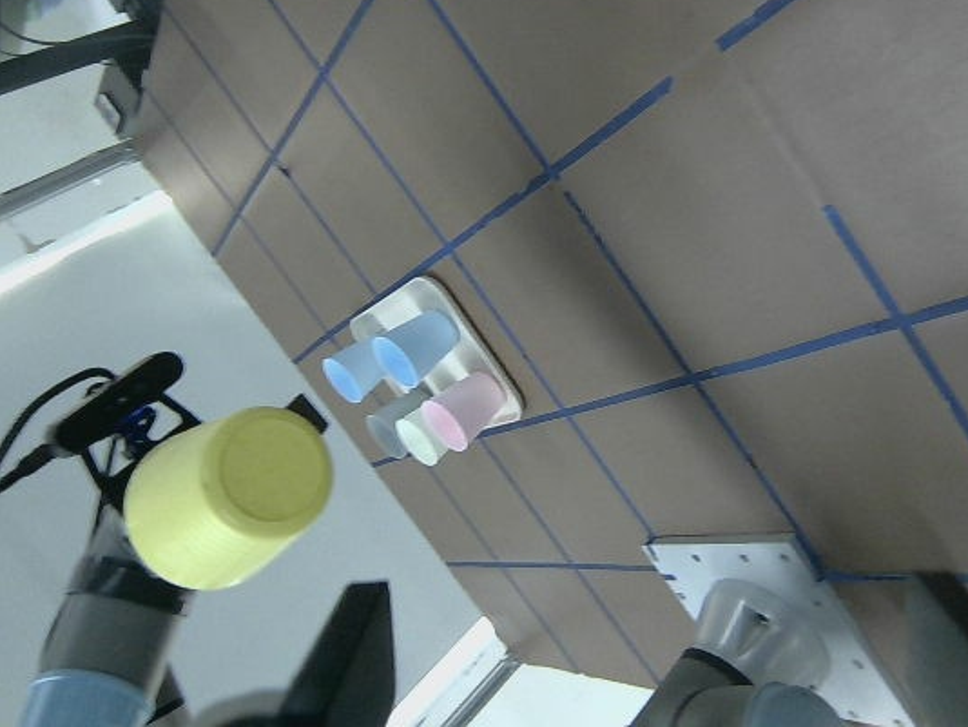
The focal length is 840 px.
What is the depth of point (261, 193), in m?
1.232
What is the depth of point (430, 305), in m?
1.071
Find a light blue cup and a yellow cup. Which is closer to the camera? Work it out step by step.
Light blue cup: at (406, 350), depth ~ 101.3 cm
Yellow cup: at (222, 495), depth ~ 42.1 cm
Compare the depths: 42.1 < 101.3
Closer to the camera: yellow cup
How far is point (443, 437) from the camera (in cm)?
105.9
